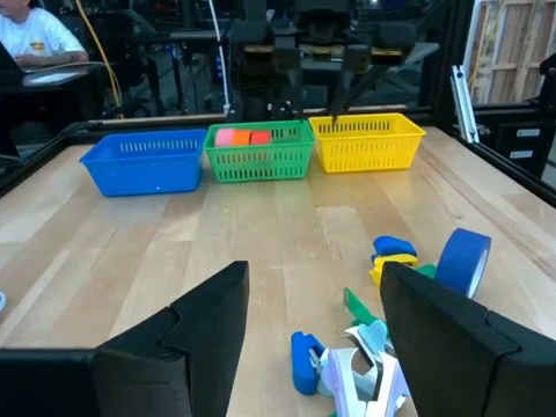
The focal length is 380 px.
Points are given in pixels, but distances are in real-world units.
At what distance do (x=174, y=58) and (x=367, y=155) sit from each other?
2.71 meters

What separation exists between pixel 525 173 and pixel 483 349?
55.1 cm

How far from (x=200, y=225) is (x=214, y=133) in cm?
17.9

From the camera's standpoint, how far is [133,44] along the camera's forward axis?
272.8 cm

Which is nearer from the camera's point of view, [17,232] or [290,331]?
[290,331]

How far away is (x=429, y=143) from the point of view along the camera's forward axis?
25.64 inches

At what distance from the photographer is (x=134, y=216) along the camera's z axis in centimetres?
45.9

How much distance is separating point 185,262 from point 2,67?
219.7 cm

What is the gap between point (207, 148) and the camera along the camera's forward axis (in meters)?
0.50

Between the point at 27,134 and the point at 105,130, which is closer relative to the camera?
the point at 105,130

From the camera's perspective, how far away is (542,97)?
0.75 metres

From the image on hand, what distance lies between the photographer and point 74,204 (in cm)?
49.5

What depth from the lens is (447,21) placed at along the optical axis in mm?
651

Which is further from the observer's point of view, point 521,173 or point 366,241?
point 521,173

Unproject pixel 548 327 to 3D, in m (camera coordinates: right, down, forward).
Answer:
(0.199, 0.088, 0.272)

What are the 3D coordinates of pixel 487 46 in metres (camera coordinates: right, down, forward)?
(1.659, -1.283, 2.960)

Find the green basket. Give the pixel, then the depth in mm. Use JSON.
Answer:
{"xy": [260, 153], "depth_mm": 500}

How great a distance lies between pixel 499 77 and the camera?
3.05 meters
